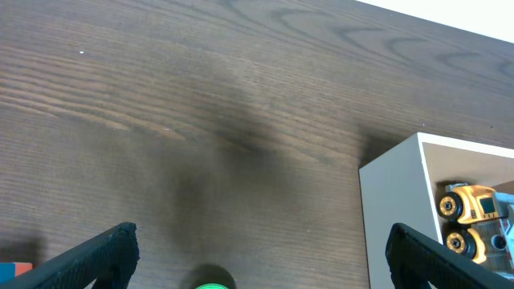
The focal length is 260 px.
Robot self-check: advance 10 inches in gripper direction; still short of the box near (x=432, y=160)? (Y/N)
N

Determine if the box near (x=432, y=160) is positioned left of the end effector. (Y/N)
N

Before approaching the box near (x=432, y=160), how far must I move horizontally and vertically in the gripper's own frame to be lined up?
right: 7.1 inches, down: 2.4 inches

